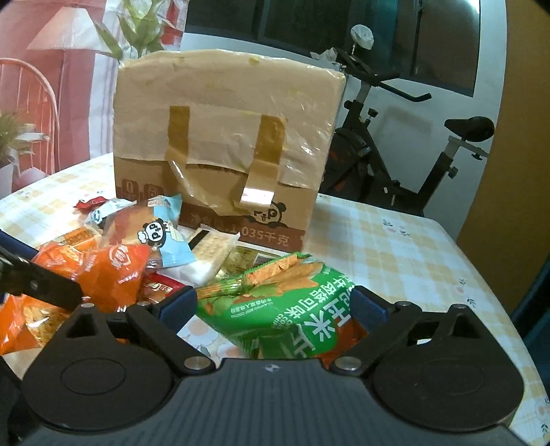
Operator: Which has the lower depth value, pixel (332,184) or pixel (362,259)?
Robot: pixel (362,259)
Operator: Give the depth of pixel (235,334) relative to the camera. (Unit: centimetres) Roughly is fine. Just the number.
Robot: 12
Operator: Looking at this photo, is the green snack bag located at (275,309) farther from the camera than the exercise bike located at (374,152)? (yes/no)
Robot: No
